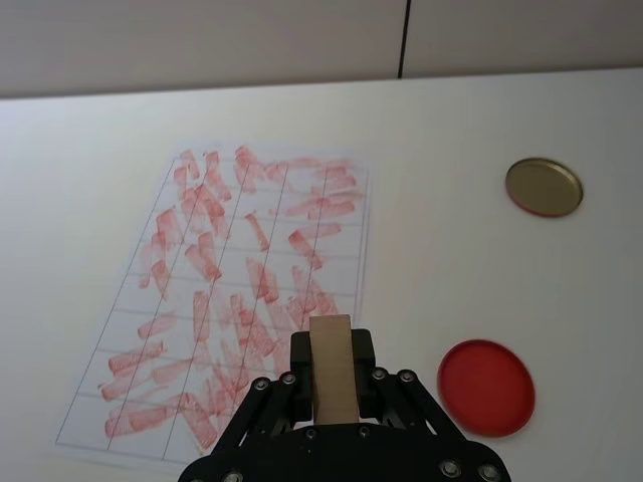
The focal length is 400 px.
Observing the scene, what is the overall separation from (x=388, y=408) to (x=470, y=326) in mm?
185

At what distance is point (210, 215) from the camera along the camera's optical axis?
0.363 meters

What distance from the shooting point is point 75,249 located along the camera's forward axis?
1.159 feet

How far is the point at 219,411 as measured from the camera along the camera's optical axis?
10.99 inches

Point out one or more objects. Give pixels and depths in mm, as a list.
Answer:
- brass-coloured disc (543, 186): 359 mm
- flat red dish (487, 386): 275 mm
- stamp (331, 370): 154 mm

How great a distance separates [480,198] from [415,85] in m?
0.161

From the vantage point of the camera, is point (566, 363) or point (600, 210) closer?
point (566, 363)

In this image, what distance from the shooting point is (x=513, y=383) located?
27.4 cm

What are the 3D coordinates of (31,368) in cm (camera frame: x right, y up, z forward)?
(-22.3, -9.9, 30.3)

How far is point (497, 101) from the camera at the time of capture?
41.9 centimetres

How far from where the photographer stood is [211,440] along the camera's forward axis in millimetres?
270

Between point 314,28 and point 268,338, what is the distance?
307 millimetres

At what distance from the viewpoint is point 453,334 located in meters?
0.299

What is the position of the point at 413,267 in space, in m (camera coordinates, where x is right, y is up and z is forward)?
(0.078, -0.022, 0.329)

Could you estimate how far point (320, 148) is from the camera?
0.399 metres

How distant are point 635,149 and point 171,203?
448 millimetres

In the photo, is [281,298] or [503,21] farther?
[503,21]

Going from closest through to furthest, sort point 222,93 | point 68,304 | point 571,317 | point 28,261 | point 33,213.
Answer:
point 571,317 < point 68,304 < point 28,261 < point 33,213 < point 222,93
